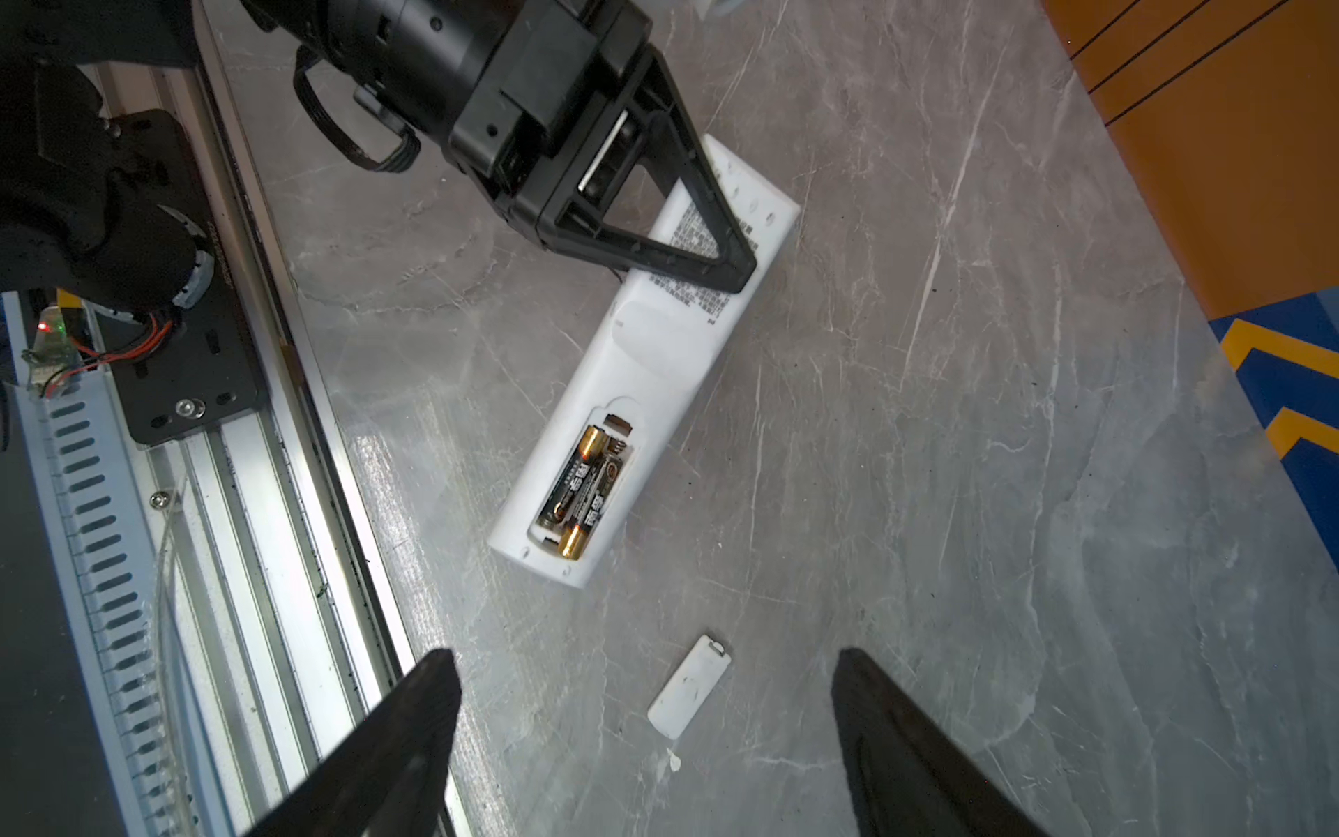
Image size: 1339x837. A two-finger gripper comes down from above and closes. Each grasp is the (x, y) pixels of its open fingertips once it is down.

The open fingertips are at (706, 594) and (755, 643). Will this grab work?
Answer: No

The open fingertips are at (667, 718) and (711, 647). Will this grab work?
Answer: No

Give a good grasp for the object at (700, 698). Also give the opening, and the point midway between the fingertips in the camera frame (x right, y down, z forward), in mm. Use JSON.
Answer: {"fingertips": [[661, 656], [718, 707]], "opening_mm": 48, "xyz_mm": [24, 168, 304]}

